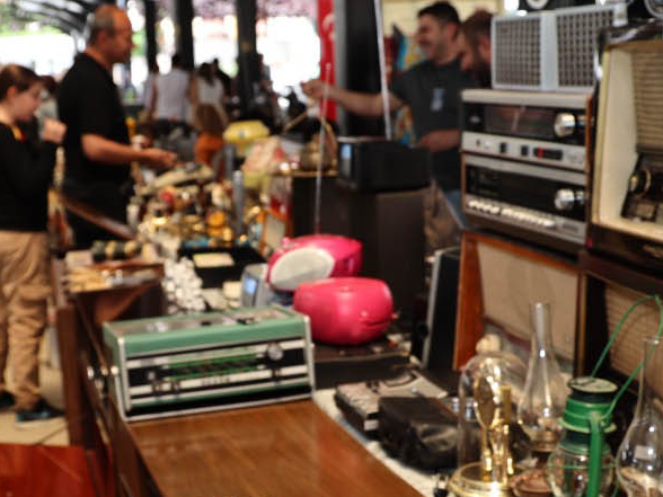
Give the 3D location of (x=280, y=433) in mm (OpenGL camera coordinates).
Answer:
(-96, -348, -2054)

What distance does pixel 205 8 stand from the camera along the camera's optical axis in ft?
69.8

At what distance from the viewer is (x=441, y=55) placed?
525 centimetres

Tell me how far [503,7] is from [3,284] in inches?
150

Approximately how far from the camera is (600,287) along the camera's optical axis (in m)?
1.92

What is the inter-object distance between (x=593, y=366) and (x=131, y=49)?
10.9ft

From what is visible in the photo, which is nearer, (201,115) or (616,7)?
(616,7)

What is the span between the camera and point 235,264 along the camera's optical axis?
376cm

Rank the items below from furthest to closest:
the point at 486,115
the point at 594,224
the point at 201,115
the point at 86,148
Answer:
the point at 201,115, the point at 86,148, the point at 486,115, the point at 594,224

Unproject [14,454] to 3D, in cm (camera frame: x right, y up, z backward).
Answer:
(-90, -59, -310)

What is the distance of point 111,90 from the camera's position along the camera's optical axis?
184 inches

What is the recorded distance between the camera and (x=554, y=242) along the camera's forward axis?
6.84ft

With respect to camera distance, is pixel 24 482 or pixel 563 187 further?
pixel 24 482

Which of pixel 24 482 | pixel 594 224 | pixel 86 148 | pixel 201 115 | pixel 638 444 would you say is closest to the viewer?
pixel 638 444

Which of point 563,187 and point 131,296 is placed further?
point 131,296

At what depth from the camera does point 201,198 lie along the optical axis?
5276 millimetres

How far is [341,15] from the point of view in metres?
7.46

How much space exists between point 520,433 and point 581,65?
697mm

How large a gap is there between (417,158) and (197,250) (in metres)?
1.03

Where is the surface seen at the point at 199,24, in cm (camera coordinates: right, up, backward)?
(-245, 412, -2073)

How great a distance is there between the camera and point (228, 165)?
5.53 m

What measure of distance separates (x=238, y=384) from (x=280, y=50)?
15.1 meters

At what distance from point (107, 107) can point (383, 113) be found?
1.23m
